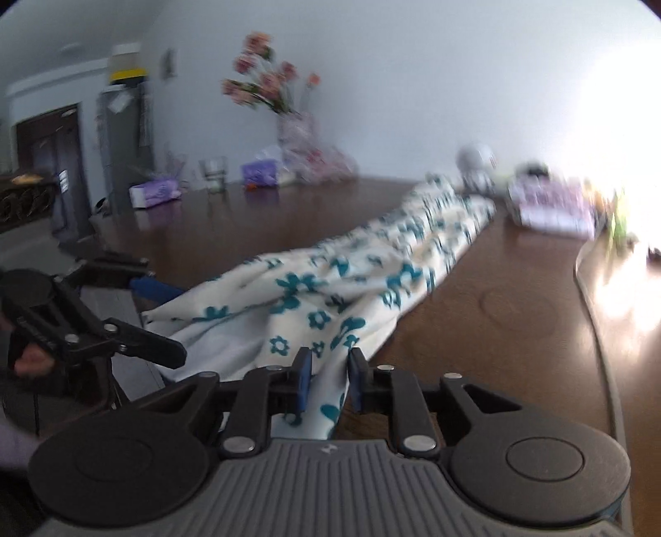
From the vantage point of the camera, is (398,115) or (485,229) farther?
(398,115)

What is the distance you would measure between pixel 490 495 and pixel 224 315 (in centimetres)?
19.8

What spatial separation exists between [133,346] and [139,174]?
3.25 m

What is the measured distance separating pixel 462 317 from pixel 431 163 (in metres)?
0.72

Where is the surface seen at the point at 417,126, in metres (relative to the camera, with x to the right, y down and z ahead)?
(0.248, -0.455, 0.798)

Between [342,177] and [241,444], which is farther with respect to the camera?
[342,177]

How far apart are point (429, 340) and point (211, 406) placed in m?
0.17

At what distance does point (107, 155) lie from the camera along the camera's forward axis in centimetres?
236.4

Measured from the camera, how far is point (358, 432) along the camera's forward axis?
5.46 inches

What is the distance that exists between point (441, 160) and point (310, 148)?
45.6 cm

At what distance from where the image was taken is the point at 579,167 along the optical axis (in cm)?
52.6

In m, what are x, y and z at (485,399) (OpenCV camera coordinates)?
(0.042, 0.032, 0.073)

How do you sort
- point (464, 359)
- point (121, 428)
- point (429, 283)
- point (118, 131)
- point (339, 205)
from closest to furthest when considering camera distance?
point (121, 428) → point (464, 359) → point (429, 283) → point (339, 205) → point (118, 131)

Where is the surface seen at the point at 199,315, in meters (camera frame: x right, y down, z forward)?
(-0.093, 0.024, 0.202)

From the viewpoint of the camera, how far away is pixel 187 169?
2.10m

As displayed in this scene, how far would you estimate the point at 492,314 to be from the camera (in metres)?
0.23

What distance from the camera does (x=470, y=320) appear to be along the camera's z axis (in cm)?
22.5

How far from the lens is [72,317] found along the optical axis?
0.421 feet

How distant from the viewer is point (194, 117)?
5.851 feet

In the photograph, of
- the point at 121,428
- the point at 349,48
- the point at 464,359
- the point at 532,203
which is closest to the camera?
the point at 121,428

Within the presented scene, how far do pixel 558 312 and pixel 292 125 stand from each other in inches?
41.37

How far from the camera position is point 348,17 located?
749 mm

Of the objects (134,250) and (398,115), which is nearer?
(134,250)
